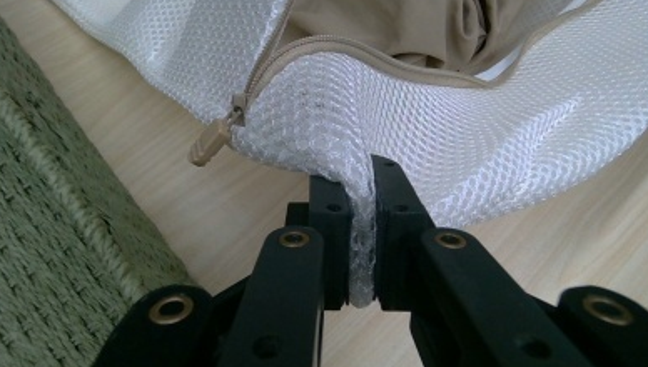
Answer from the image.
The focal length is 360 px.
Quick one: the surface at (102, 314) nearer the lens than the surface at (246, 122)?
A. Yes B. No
B
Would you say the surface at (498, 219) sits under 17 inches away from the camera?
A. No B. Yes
B
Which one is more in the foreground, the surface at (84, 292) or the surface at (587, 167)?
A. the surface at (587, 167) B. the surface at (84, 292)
A
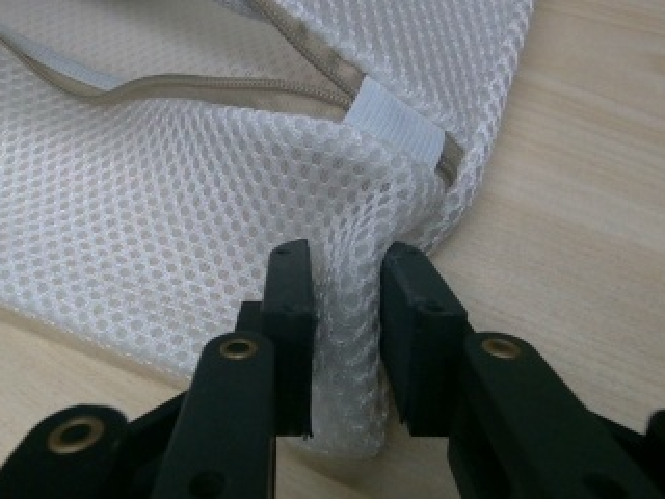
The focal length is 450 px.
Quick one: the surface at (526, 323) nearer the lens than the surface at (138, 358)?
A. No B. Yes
A
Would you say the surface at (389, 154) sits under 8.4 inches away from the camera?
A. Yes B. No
A
